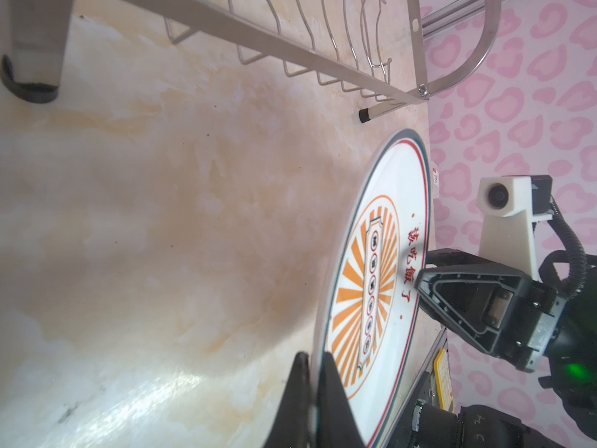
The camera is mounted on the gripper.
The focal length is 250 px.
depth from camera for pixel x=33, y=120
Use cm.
about 10.9 centimetres
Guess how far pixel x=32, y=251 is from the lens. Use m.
about 0.108 metres
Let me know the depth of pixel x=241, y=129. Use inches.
about 7.4 inches
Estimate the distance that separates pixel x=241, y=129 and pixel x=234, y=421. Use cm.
about 19.1 centimetres
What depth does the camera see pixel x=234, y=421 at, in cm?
about 17.3 centimetres
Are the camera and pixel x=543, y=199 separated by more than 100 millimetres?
yep
